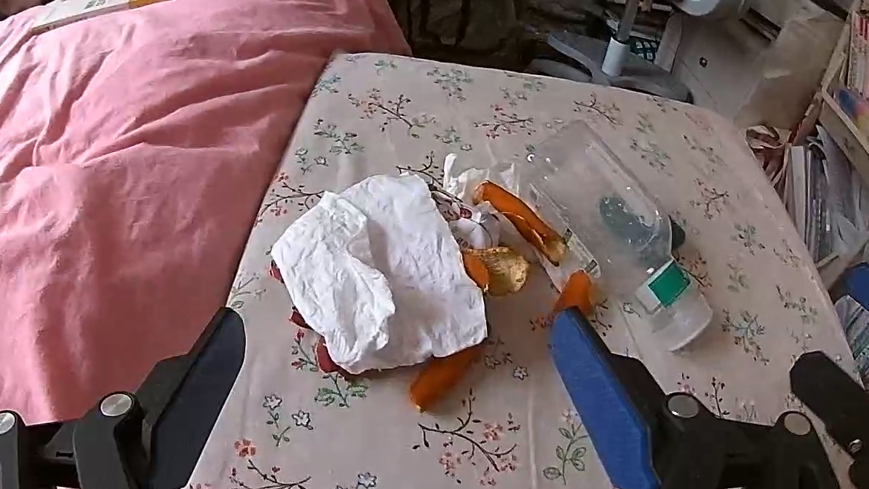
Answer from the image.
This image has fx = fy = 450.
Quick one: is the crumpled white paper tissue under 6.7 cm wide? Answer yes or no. no
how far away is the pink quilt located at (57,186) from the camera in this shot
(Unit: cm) about 23.9 cm
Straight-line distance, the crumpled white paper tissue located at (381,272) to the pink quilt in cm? about 22.7 cm
